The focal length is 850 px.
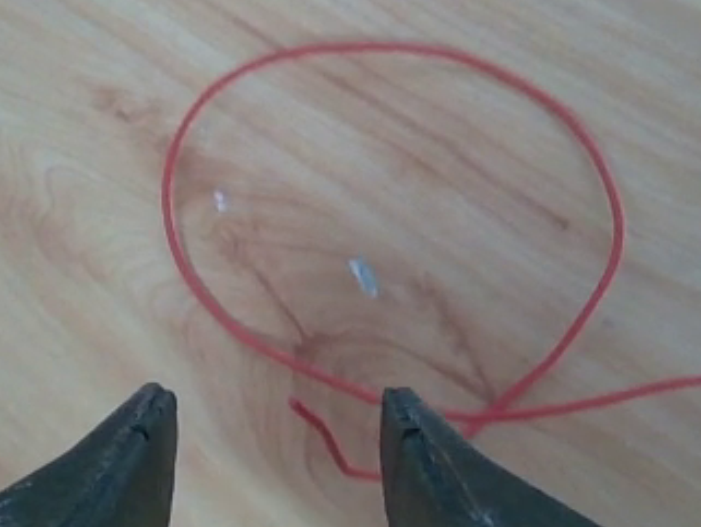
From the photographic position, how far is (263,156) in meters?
0.210

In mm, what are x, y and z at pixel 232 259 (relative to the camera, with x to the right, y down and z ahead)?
(-28, -1, 201)

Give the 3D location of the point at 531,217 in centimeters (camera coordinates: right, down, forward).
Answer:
(4.1, -1.0, 20.0)

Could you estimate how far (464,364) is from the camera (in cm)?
19.0

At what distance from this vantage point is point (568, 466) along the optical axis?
7.11 inches

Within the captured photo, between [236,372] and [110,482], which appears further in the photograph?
[236,372]

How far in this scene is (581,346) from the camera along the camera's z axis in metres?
0.189

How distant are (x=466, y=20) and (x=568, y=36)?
2.5cm

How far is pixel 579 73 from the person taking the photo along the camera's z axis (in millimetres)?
212

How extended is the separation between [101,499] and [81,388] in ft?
0.355

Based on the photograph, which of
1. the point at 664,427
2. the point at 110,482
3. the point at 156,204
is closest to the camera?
the point at 110,482

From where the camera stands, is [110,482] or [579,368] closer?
[110,482]

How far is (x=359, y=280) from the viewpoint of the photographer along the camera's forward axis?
7.78 inches

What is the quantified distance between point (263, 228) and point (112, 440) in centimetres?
9.8

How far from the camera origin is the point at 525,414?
185 mm

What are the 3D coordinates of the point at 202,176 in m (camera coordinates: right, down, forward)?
(-0.037, -0.022, 0.209)

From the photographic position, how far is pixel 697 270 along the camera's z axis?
0.635 ft

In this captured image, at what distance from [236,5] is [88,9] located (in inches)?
1.63

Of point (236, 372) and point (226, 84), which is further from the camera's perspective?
point (226, 84)

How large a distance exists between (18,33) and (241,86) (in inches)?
2.60

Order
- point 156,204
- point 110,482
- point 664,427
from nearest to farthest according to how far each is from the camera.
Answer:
point 110,482, point 664,427, point 156,204

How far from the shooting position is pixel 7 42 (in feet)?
0.744

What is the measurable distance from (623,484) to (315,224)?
0.088 m
